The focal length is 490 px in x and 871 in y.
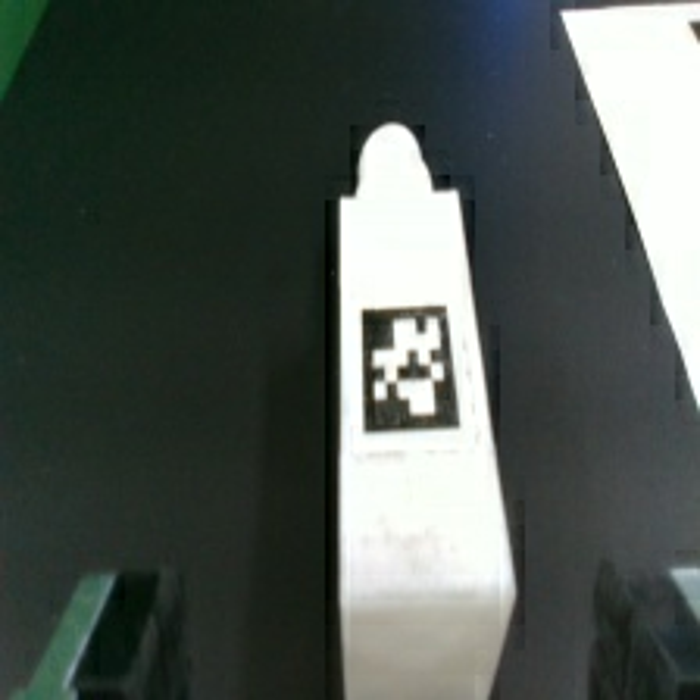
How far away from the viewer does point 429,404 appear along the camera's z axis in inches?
3.96

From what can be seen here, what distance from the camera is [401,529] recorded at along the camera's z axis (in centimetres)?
9.0

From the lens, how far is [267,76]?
0.205m

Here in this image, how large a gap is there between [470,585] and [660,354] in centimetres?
9.2

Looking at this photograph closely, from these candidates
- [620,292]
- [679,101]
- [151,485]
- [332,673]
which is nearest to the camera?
[332,673]

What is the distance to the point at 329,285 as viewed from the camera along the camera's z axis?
15.8 centimetres

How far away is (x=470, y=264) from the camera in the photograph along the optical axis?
0.160 m

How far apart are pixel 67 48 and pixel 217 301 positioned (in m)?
0.122

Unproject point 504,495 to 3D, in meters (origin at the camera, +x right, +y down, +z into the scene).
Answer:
(0.038, 0.022, 0.127)

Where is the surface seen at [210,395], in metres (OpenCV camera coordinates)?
(-0.041, 0.008, 0.142)

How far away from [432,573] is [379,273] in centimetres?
4.4

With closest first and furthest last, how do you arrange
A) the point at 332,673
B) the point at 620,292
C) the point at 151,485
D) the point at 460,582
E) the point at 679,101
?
1. the point at 460,582
2. the point at 332,673
3. the point at 151,485
4. the point at 620,292
5. the point at 679,101

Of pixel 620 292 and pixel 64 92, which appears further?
pixel 64 92

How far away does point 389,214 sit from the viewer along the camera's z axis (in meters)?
0.123

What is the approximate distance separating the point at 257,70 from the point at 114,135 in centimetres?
5.8

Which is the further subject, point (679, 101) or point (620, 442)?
point (679, 101)

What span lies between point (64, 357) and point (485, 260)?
0.431 ft

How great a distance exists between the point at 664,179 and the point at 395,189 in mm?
105

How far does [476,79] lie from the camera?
200 millimetres

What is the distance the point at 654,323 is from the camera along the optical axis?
14.8 centimetres

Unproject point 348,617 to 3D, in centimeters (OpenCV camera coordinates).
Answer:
(-0.1, 2.7, 8.7)

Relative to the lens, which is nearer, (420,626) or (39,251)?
(420,626)

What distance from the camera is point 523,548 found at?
121 mm
